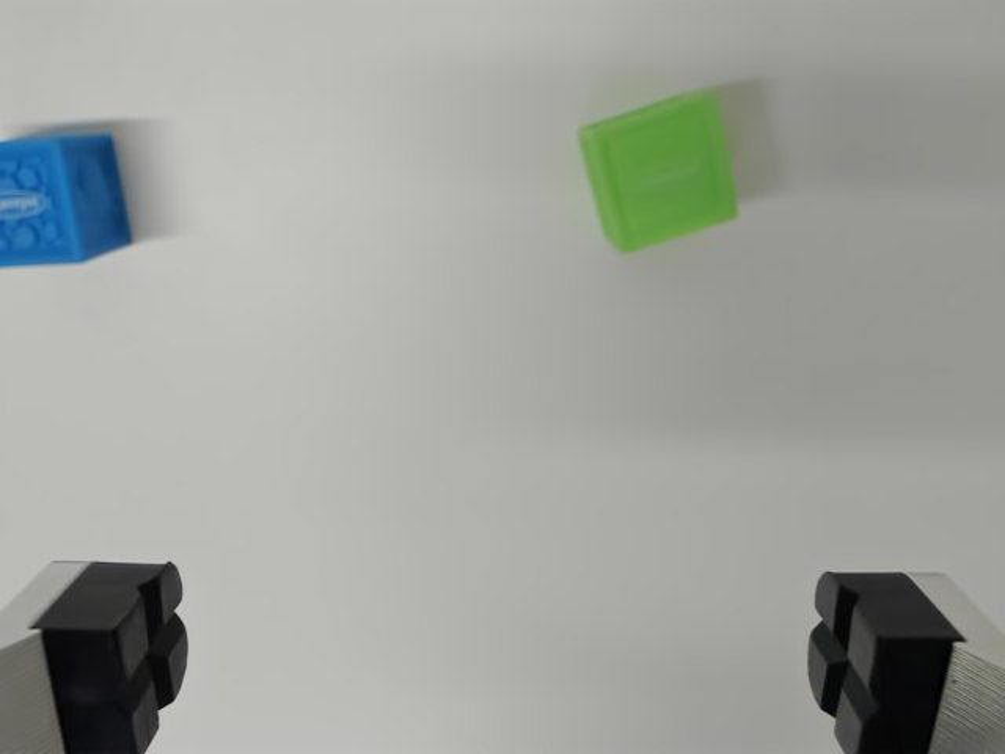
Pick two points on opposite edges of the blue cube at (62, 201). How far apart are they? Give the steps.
True size ≈ 5.2 cm
Edge pixels: (59, 137), (66, 261)
Size in pixels = √((66 − 59)² + (261 − 137)²) = 124 px
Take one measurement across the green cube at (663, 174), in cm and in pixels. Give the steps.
True size ≈ 5.6 cm
Edge pixels: (643, 109), (682, 235)
Size in pixels = √((682 − 643)² + (235 − 109)²) = 132 px
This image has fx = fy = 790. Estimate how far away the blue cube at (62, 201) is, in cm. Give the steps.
Distance from the camera = focal length × true size ÷ size in pixels = 790 × 5.2 ÷ 124 = 33.1 cm
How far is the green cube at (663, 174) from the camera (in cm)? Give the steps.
Distance from the camera = focal length × true size ÷ size in pixels = 790 × 5.6 ÷ 132 = 33.5 cm
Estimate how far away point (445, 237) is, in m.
0.398
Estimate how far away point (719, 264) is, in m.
0.404
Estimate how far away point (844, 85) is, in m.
0.378
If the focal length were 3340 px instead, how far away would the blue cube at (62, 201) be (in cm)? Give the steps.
Distance from the camera = focal length × true size ÷ size in pixels = 3340 × 5.2 ÷ 124 = 140.1 cm
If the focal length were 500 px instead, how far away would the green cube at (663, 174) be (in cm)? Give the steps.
Distance from the camera = focal length × true size ÷ size in pixels = 500 × 5.6 ÷ 132 = 21.2 cm
